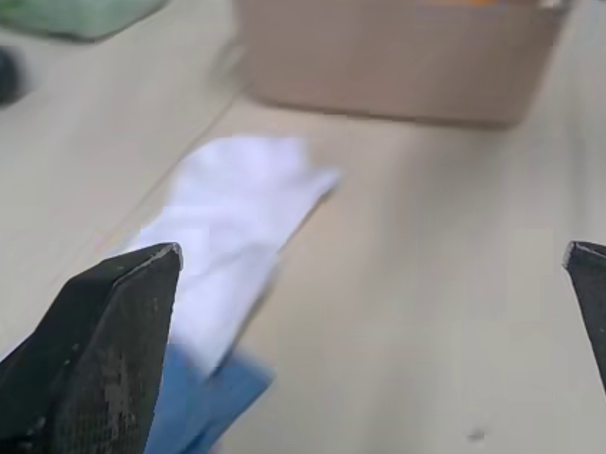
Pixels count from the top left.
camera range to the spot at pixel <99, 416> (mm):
67
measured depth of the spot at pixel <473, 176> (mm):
372
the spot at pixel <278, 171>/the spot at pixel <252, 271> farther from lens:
spot at pixel <278, 171>
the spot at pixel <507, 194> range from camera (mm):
357
